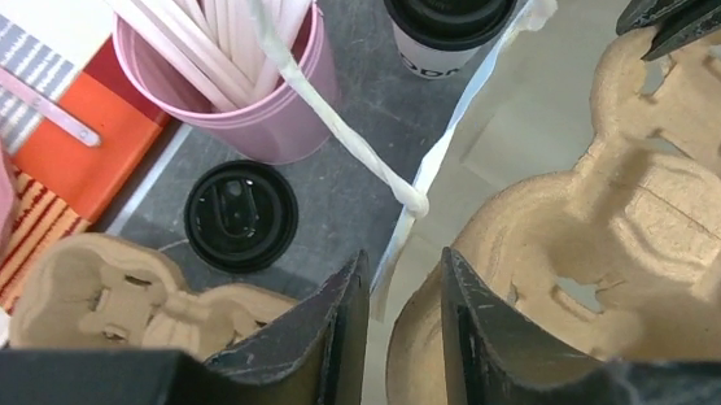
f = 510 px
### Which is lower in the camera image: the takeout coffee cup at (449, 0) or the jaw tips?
The jaw tips

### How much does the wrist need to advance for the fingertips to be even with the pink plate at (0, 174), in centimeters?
~18.0 cm

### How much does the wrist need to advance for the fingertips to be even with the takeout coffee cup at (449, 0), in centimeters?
~20.7 cm

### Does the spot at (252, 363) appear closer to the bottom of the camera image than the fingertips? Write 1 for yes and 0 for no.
1

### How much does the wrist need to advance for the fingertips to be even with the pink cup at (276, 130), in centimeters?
~15.3 cm

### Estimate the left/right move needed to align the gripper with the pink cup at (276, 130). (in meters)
0.081 m left

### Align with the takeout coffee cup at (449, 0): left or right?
Right

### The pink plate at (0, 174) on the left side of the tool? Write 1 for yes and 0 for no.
1

